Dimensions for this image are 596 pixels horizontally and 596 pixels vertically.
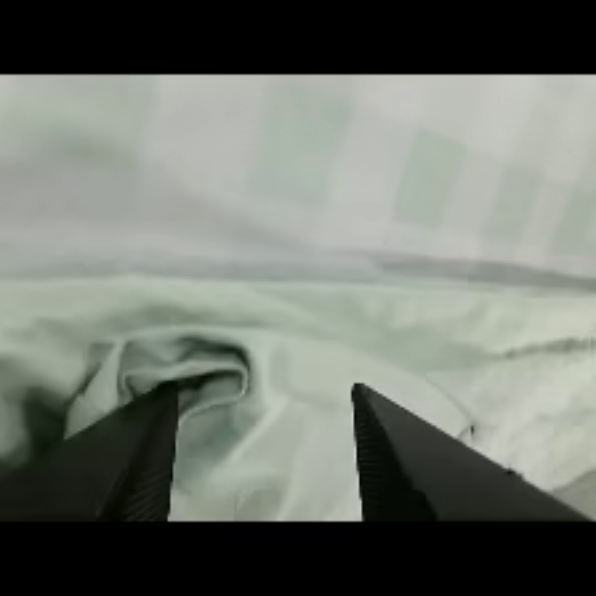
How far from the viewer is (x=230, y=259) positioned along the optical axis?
220 millimetres

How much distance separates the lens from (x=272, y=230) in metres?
0.229

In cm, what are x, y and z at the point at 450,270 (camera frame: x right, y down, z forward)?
(8.4, -1.9, 31.1)

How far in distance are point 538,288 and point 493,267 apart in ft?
0.194

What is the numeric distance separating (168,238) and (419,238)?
0.129m

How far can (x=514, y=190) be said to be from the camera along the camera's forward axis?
32.4cm

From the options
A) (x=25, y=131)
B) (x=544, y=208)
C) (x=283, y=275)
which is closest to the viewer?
(x=25, y=131)

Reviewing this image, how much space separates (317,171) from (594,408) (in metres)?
0.378

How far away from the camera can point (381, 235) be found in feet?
0.881

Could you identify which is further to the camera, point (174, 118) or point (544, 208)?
point (544, 208)

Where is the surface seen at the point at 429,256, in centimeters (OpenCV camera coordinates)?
(7.0, -2.4, 29.6)

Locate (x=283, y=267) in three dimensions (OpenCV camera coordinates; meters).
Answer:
(0.002, -0.015, 0.238)

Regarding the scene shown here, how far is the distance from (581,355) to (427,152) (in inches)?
10.06

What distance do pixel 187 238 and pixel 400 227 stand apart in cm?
10.7

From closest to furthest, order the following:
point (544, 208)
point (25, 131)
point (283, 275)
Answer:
1. point (25, 131)
2. point (283, 275)
3. point (544, 208)

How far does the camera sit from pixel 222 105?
0.198 metres

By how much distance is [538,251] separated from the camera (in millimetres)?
362

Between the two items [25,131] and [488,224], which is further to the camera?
[488,224]

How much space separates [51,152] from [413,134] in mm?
150

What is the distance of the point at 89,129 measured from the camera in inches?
6.86

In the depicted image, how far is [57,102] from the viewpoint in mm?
166

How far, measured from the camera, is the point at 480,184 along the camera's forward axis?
302mm

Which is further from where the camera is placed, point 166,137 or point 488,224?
point 488,224
